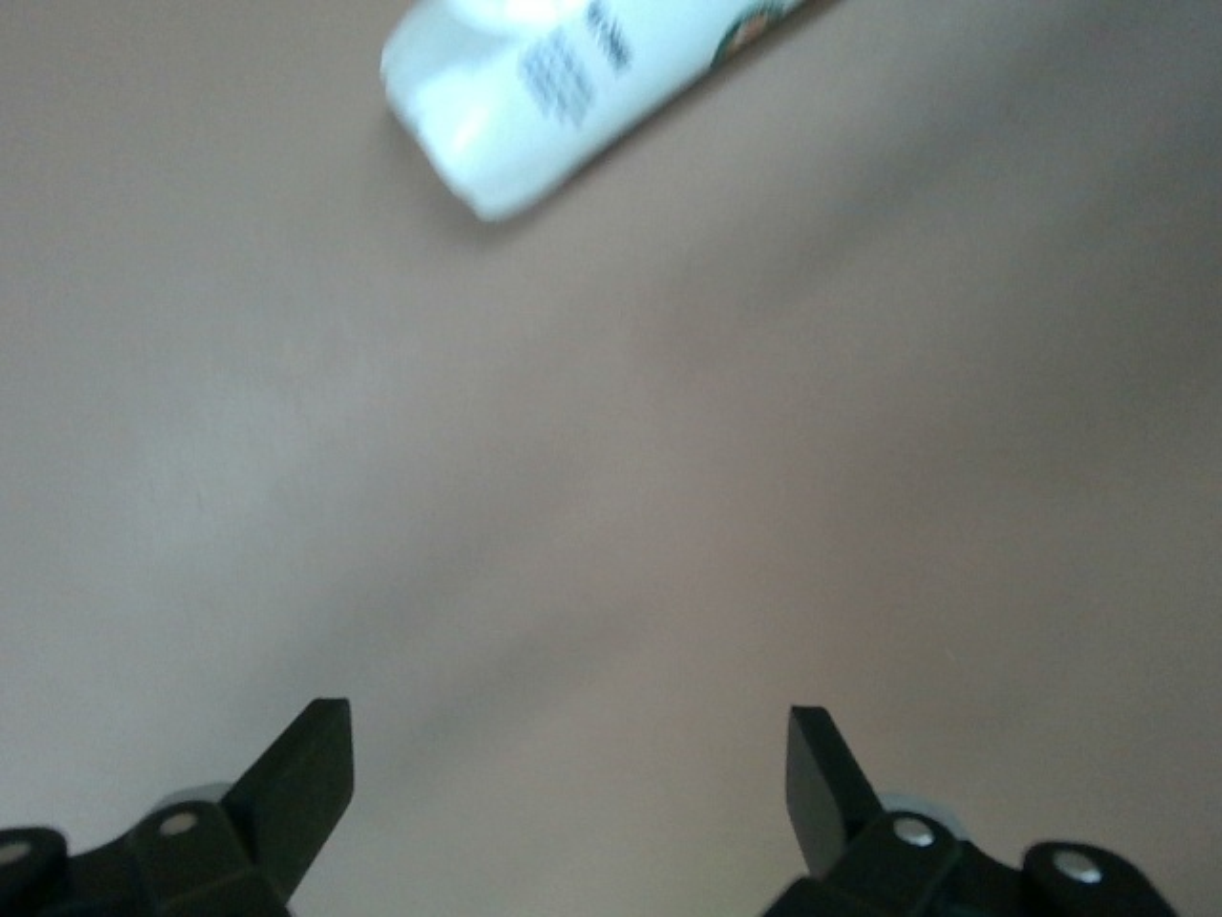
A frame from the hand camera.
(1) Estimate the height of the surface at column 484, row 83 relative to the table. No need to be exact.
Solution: 7 cm
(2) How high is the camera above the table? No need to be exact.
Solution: 35 cm
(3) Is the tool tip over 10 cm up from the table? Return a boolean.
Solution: True
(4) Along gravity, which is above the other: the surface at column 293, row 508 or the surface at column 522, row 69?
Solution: The surface at column 522, row 69
